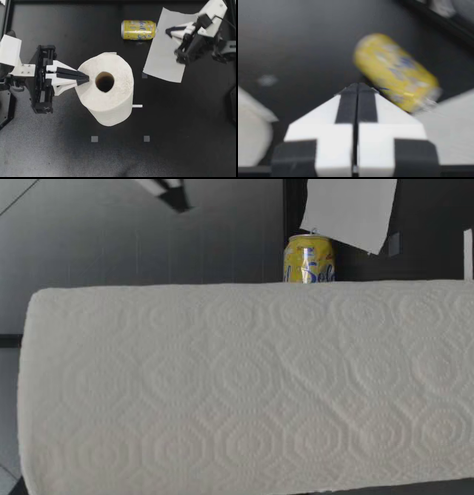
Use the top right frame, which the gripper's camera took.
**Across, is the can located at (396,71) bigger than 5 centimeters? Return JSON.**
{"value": true}

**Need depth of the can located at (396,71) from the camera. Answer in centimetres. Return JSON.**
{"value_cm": 31.4}

